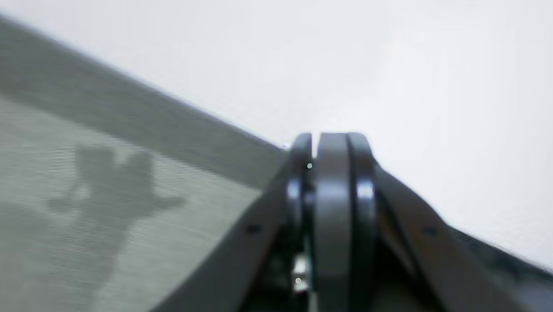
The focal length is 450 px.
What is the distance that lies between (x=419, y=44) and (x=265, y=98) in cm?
8.8

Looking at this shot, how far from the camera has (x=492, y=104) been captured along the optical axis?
265 millimetres

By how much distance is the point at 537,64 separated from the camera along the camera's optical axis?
0.28 m

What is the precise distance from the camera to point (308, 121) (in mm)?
199

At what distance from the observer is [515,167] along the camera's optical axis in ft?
0.99

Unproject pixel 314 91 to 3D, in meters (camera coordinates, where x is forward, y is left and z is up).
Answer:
(0.195, -0.017, 0.028)

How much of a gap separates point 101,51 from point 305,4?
77 millimetres

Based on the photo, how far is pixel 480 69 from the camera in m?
0.25

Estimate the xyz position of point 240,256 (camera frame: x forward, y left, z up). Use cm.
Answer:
(7.7, 0.6, -1.7)

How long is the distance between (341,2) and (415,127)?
0.08 m

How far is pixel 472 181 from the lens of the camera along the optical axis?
281 millimetres

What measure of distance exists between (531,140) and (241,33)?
24.0cm

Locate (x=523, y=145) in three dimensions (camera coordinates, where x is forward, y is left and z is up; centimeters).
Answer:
(29.9, -17.6, 0.8)

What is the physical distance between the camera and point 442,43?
0.23 metres

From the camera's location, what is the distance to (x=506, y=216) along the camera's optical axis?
32.0cm

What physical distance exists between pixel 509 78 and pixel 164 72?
0.21 meters

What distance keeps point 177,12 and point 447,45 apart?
0.14 metres

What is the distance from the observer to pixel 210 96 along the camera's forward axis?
17.2 centimetres
